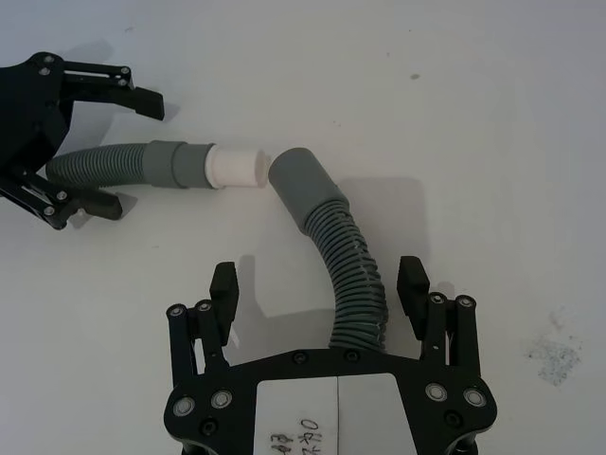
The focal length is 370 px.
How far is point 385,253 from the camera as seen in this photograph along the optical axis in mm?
187

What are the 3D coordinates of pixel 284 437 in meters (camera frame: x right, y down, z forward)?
(-0.005, 0.051, 0.091)

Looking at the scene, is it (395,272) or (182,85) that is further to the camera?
(182,85)

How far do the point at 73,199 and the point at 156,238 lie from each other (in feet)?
0.156

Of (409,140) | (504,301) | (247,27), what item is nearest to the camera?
(504,301)

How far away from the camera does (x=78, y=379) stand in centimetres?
18.9

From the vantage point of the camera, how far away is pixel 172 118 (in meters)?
0.259

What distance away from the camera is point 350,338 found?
0.153 metres

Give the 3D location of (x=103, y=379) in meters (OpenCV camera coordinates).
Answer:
(-0.102, 0.077, 0.187)

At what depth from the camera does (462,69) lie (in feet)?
0.755

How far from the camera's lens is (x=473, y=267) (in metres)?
0.176

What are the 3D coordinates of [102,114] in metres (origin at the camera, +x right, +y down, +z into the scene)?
(-0.150, -0.084, 0.274)

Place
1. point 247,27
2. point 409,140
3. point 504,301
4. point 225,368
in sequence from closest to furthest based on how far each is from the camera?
1. point 225,368
2. point 504,301
3. point 409,140
4. point 247,27

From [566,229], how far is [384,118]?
11.4cm

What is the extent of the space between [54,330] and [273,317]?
0.125 metres

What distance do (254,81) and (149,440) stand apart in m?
0.222

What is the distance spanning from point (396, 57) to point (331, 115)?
0.202ft

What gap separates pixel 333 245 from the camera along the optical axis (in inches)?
6.44

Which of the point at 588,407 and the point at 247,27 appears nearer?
the point at 588,407

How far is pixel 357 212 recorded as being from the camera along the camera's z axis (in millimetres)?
200

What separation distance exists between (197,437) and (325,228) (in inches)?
3.66

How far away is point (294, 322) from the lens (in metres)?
0.181
